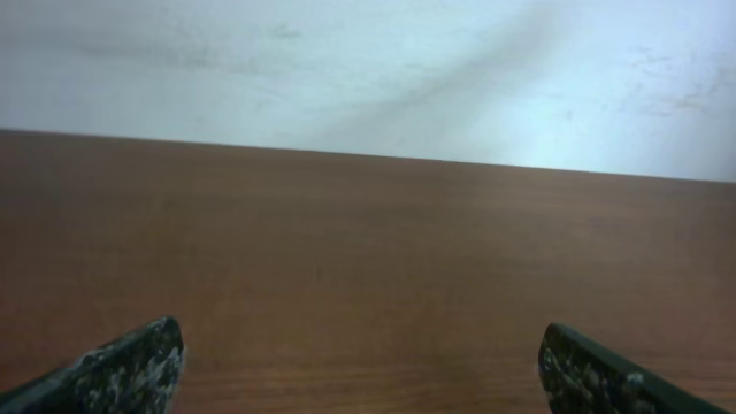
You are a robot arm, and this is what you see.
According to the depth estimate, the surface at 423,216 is 472 mm from the camera.
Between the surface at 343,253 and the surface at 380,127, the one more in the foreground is the surface at 343,253.
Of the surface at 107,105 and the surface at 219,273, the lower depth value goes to the surface at 219,273.
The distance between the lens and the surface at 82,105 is 536 mm.
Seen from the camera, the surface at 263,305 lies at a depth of 319 mm.
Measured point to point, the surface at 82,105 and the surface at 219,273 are 396 mm apart.
